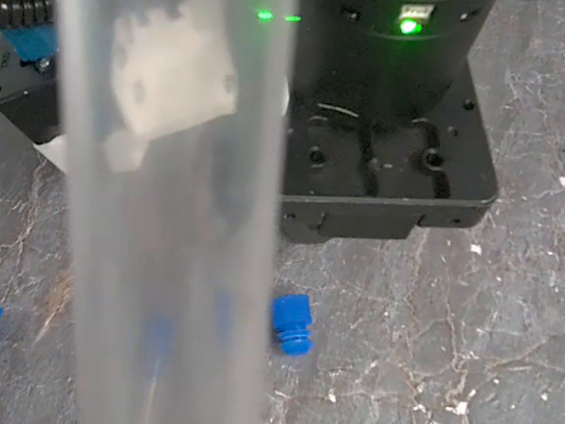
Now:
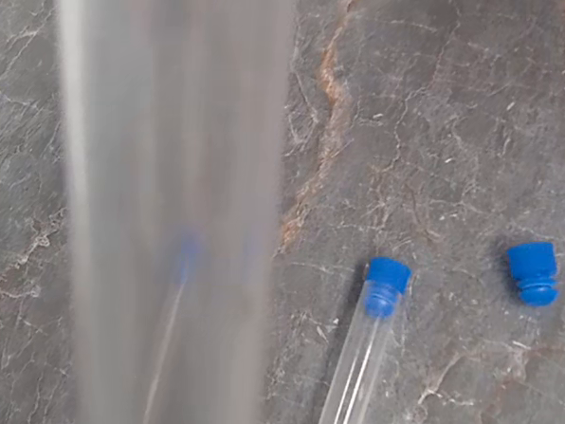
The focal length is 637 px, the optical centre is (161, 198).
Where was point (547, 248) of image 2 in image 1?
[304, 298]
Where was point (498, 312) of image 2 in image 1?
[261, 363]
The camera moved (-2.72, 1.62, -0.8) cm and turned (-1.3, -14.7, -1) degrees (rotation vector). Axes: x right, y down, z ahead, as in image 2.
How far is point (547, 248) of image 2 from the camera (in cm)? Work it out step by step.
Match in image 1: (304, 298)
Lens distortion: small, but non-square pixels can throw off triangulation
Depth ≈ 24.1 cm
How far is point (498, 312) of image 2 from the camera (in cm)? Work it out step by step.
Match in image 1: (261, 363)
Lens distortion: small, but non-square pixels can throw off triangulation
Depth ≈ 24.7 cm
